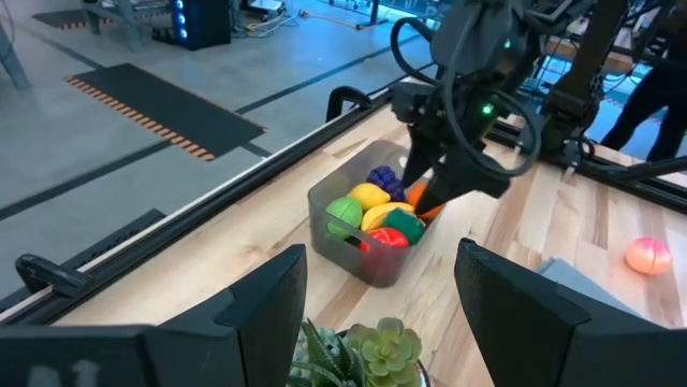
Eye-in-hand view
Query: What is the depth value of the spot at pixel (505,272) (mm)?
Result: 81 millimetres
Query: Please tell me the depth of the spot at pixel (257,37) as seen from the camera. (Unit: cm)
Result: 377.4 centimetres
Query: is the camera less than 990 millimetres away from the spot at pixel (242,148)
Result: no
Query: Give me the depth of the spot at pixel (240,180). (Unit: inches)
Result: 20.4 inches
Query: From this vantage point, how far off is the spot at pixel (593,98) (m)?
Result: 0.620 metres
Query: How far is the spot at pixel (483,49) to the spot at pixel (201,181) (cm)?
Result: 178.3 centimetres
